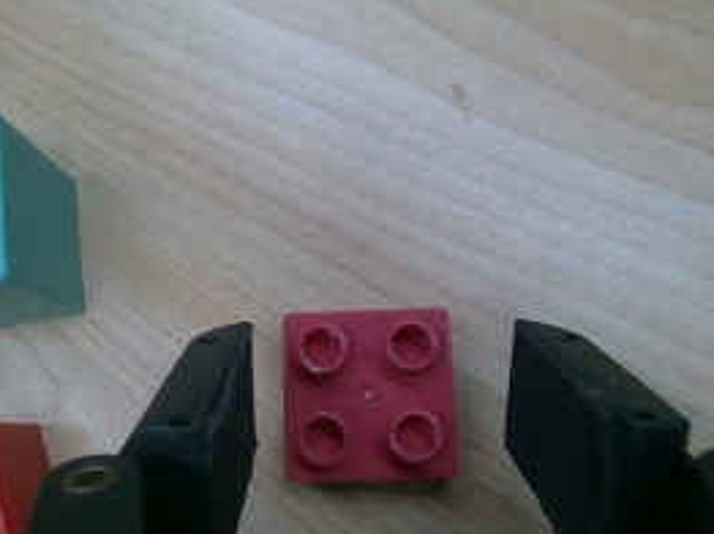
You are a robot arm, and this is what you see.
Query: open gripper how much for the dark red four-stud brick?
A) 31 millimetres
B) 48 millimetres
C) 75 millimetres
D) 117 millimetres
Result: A)
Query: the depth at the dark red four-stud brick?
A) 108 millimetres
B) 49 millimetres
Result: A)
